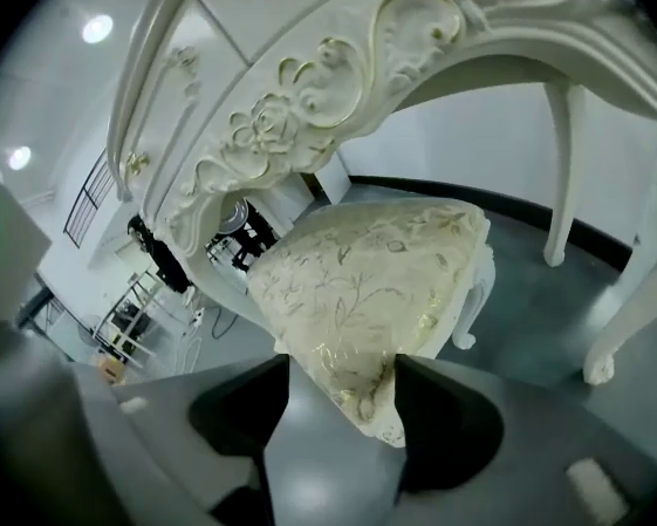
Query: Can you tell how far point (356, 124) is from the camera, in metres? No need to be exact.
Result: 0.09 metres or so.
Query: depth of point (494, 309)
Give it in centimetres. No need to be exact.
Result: That's 39 centimetres.
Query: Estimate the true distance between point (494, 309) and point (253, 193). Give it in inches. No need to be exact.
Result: Around 34 inches, point to point.
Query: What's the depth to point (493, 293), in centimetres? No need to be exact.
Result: Depth: 42 centimetres.
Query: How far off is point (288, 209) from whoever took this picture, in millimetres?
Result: Somewhere near 1985 millimetres.
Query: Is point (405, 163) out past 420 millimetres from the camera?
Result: yes
